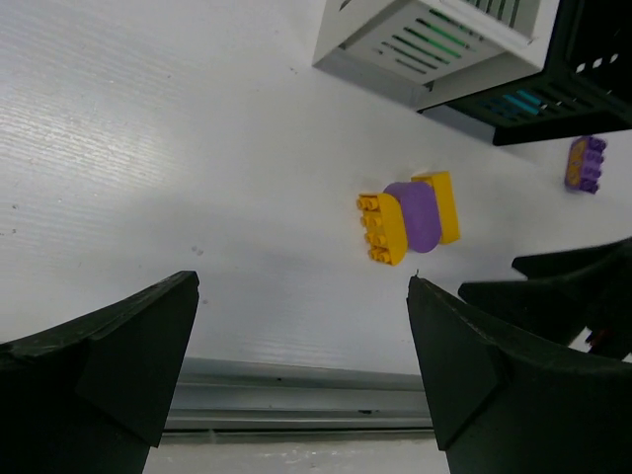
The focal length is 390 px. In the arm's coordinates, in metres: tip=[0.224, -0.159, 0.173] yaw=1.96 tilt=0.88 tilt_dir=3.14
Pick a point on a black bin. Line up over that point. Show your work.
Black bin: pixel (580, 96)
Spot straight below the gripper: (218, 243)
Offset right in the picture ≈ 0.222 m
Offset up in the picture ≈ 0.106 m
Picture right, in the arm's axes = (cos(yaw), sin(yaw)) = (cos(1.96), sin(1.96)) = (-0.379, 0.925)
Picture up, in the arm's axes = (-sin(yaw), cos(yaw)) = (-0.925, -0.379)
Move = offset right * picture right + offset up * picture up = 0.222 * (-0.379, 0.925) + 0.106 * (-0.925, -0.379) = (-0.182, 0.165) m
Target = tip + move = (0.224, -0.159) + (-0.182, 0.165) = (0.042, 0.006) m
Length of the move = sqrt((-0.182)^2 + 0.165^2) = 0.246 m
Lined up already (within 0.02 m)? 0.246 >= 0.02, so no
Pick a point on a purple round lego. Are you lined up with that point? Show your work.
Purple round lego: pixel (416, 197)
Spot straight below the gripper: (218, 243)
Offset right in the picture ≈ 0.158 m
Offset up in the picture ≈ 0.037 m
Picture right, in the arm's axes = (cos(yaw), sin(yaw)) = (cos(1.96), sin(1.96)) = (-0.379, 0.925)
Picture up, in the arm's axes = (-sin(yaw), cos(yaw)) = (-0.925, -0.379)
Move = offset right * picture right + offset up * picture up = 0.158 * (-0.379, 0.925) + 0.037 * (-0.925, -0.379) = (-0.094, 0.132) m
Target = tip + move = (0.224, -0.159) + (-0.094, 0.132) = (0.130, -0.027) m
Length of the move = sqrt((-0.094)^2 + 0.132^2) = 0.162 m
Lined up (within 0.02 m)? 0.162 >= 0.02, so no
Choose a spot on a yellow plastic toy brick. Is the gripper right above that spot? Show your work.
Yellow plastic toy brick: pixel (382, 217)
Spot straight below the gripper: (218, 243)
Offset right in the picture ≈ 0.127 m
Offset up in the picture ≈ 0.019 m
Picture right, in the arm's axes = (cos(yaw), sin(yaw)) = (cos(1.96), sin(1.96)) = (-0.379, 0.925)
Picture up, in the arm's axes = (-sin(yaw), cos(yaw)) = (-0.925, -0.379)
Move = offset right * picture right + offset up * picture up = 0.127 * (-0.379, 0.925) + 0.019 * (-0.925, -0.379) = (-0.066, 0.110) m
Target = tip + move = (0.224, -0.159) + (-0.066, 0.110) = (0.158, -0.049) m
Length of the move = sqrt((-0.066)^2 + 0.110^2) = 0.128 m
Lined up (within 0.02 m)? 0.128 >= 0.02, so no
